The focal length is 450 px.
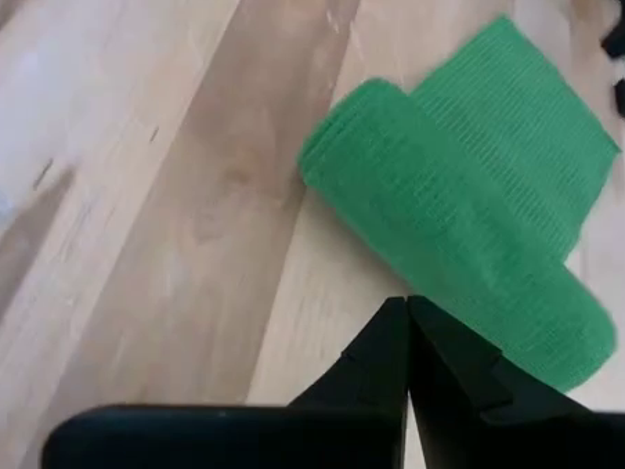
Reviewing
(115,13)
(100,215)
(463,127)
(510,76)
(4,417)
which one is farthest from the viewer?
(510,76)

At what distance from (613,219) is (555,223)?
0.051 m

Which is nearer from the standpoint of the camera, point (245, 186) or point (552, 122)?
point (245, 186)

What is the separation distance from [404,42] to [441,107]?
36 mm

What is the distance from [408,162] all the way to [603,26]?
26.9 cm

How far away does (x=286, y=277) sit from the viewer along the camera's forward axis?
141 mm

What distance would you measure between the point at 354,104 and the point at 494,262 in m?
0.060

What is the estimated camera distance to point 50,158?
12.8 cm

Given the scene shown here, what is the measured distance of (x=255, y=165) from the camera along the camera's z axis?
0.497 ft

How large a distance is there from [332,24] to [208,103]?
7.2 cm

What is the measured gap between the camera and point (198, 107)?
151 mm

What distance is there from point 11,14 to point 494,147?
0.182 meters

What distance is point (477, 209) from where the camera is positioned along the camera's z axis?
12.7 cm

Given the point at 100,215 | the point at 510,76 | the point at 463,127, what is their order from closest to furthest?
1. the point at 100,215
2. the point at 463,127
3. the point at 510,76

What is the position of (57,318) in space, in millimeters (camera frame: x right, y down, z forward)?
(-63, 21, 115)

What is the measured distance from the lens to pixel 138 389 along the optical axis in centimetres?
11.6

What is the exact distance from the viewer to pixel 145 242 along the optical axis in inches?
5.10

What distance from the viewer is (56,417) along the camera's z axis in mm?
108

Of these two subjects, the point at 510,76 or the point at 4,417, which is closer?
the point at 4,417

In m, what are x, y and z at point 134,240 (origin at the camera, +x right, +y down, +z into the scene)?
(-0.049, 0.002, 0.129)

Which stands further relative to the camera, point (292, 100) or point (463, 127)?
point (463, 127)

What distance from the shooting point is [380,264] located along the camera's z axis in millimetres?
156

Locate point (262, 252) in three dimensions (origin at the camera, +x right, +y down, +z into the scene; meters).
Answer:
(-0.015, 0.006, 0.141)
